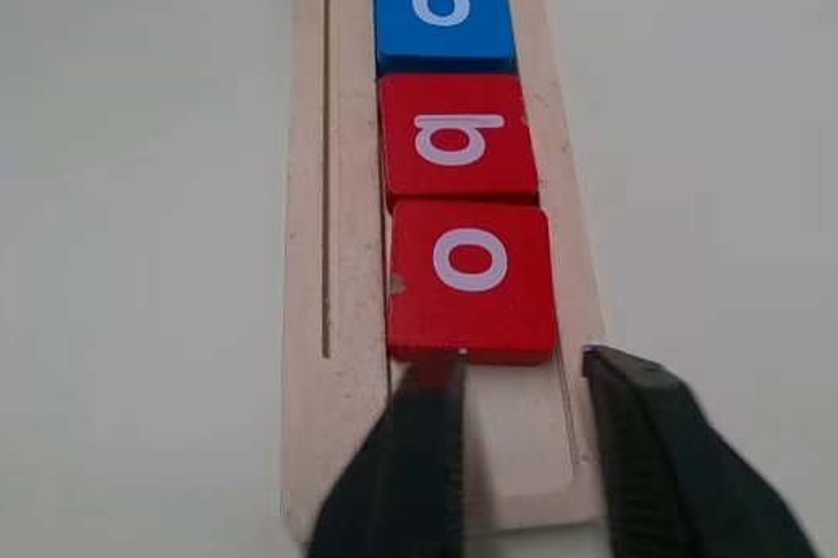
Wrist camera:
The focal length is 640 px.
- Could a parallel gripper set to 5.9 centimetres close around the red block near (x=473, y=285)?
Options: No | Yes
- Yes
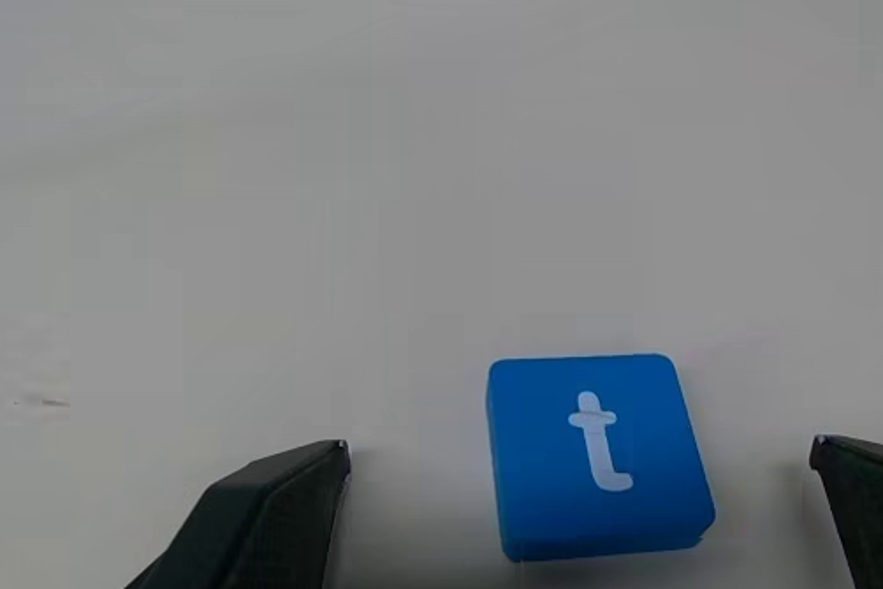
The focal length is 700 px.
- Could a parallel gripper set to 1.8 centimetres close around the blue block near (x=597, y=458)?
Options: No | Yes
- No
